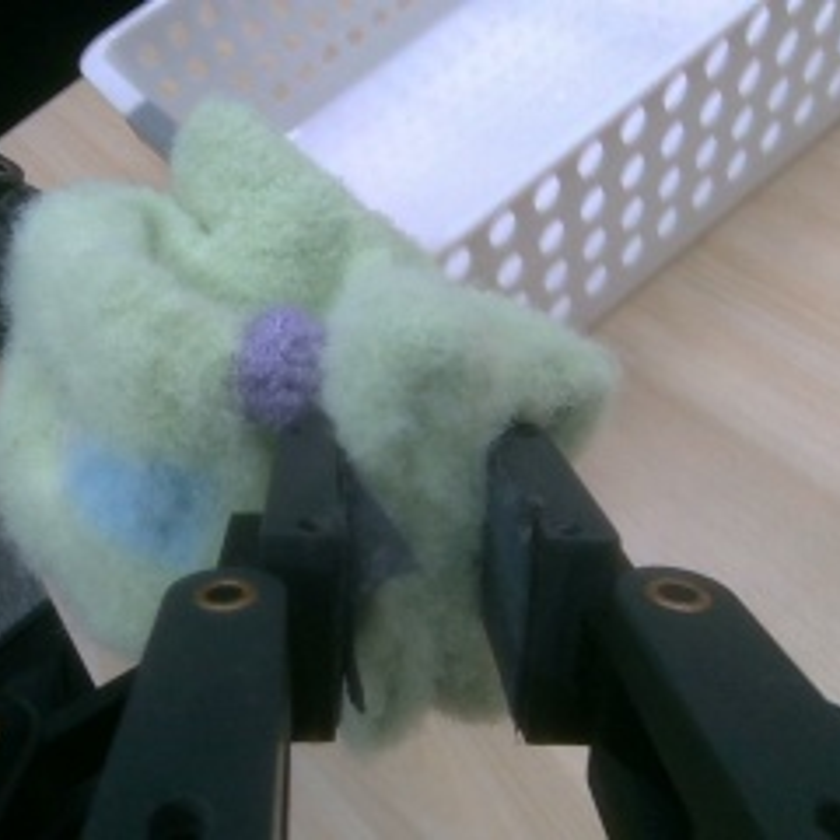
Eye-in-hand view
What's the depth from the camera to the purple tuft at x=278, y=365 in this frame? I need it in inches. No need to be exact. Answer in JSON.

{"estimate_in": 4}

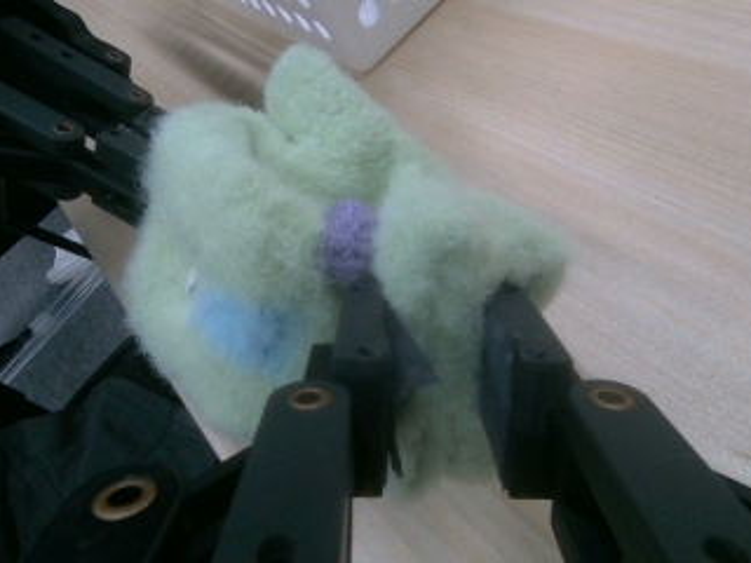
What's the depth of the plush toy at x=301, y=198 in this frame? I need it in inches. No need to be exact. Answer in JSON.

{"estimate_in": 4}

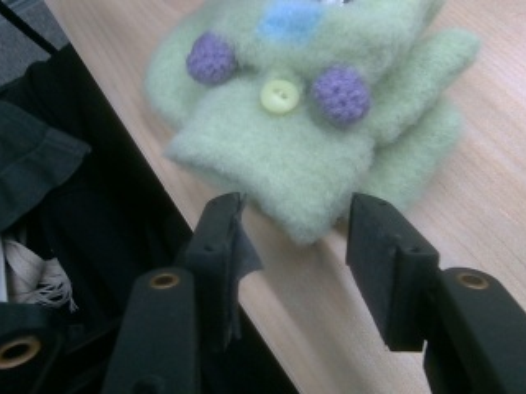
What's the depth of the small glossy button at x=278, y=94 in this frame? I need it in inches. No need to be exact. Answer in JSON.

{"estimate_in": 4}

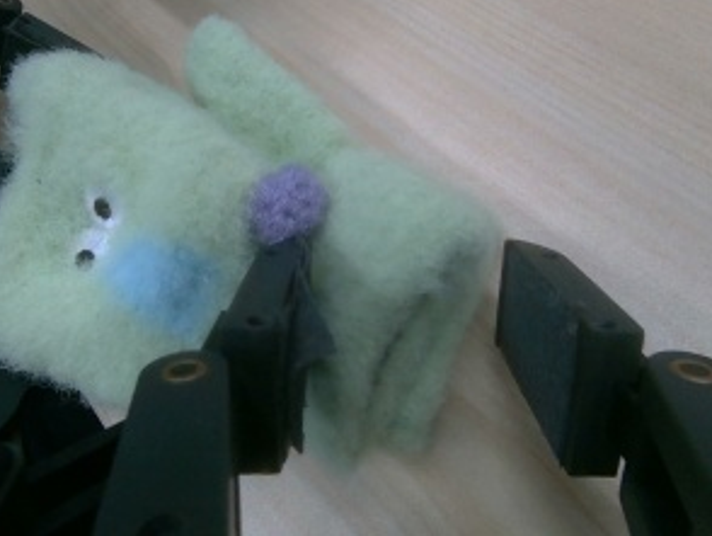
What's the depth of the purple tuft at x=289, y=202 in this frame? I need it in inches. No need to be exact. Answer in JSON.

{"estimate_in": 4}

